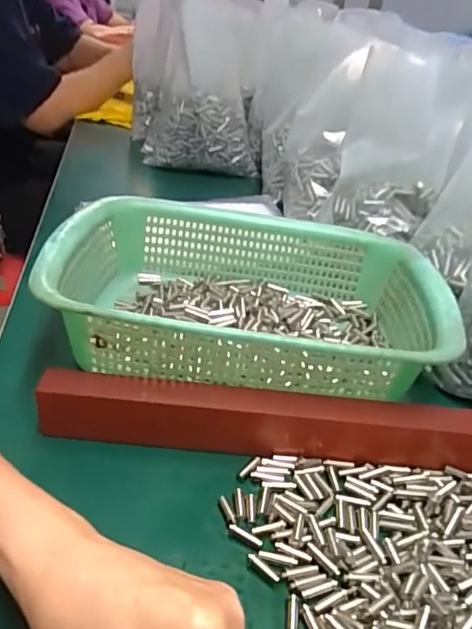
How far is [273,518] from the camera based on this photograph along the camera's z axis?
0.292m

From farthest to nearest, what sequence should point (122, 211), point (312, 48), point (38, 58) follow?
1. point (38, 58)
2. point (312, 48)
3. point (122, 211)

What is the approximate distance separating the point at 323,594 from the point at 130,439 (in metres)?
0.155

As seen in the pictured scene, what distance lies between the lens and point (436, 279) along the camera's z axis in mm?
437

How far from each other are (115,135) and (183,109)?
30.5cm

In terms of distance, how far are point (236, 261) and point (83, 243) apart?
15.5cm

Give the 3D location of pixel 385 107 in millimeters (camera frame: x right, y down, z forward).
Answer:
(162, -216, 631)

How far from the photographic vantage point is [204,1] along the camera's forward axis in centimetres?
90.4

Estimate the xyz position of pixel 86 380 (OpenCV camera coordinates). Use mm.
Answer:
(-96, 45, 338)

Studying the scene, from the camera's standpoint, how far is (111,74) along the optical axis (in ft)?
4.192

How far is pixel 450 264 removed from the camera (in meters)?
0.481

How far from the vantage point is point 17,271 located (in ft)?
4.242

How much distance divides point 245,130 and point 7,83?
53.5 centimetres

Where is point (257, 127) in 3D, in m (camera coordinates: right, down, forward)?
(0.033, -0.275, 0.885)

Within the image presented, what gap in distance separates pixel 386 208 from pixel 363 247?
70mm

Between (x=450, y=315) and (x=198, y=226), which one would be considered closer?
(x=450, y=315)

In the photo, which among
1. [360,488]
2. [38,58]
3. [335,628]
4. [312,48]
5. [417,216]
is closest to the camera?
[335,628]

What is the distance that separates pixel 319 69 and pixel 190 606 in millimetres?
783

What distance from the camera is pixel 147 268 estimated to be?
531 mm

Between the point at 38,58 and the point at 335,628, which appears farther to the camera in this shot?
the point at 38,58

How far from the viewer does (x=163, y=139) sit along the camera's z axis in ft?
2.887

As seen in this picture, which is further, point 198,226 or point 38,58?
point 38,58

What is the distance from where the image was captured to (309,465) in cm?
33.4
